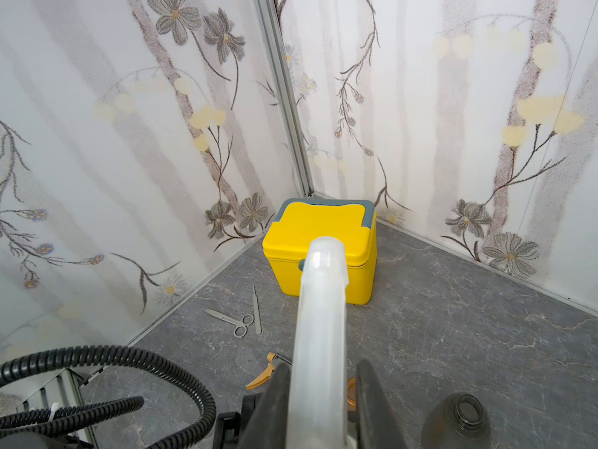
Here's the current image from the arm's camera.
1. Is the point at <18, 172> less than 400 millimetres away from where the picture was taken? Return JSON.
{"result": false}
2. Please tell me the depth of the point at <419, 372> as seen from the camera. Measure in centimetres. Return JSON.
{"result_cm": 49.0}
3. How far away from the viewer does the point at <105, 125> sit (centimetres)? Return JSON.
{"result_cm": 55.8}
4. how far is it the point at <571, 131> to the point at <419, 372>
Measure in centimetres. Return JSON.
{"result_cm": 42.8}
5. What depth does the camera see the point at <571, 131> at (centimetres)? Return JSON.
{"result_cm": 40.3}
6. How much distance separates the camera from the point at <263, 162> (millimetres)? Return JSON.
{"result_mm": 825}
